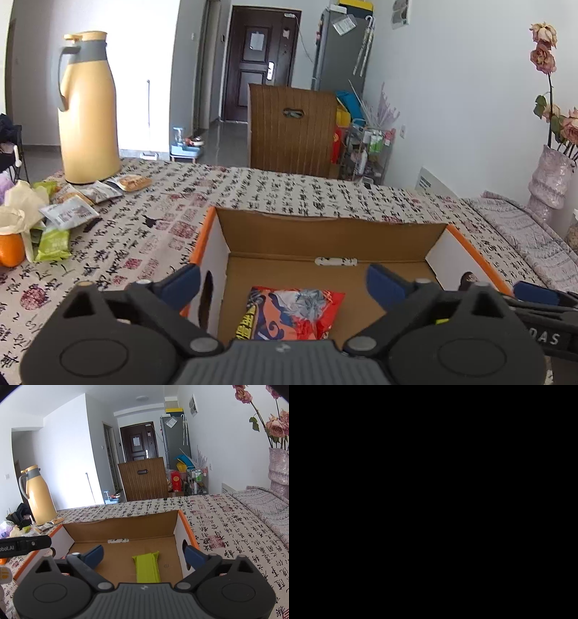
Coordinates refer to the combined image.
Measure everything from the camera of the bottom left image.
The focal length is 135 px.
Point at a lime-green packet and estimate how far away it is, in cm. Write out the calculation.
Pixel: (147, 567)
Edges: (135, 568), (158, 566)
Size in pixels = √((158 − 135)² + (568 − 566)²) = 23 px
Physical size ≈ 3.9 cm
Distance = focal length × physical size ÷ size in pixels = 135 × 3.9 ÷ 23 = 22.9 cm
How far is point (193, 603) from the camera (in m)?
0.04
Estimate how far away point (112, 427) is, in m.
3.30
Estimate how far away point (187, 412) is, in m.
1.99
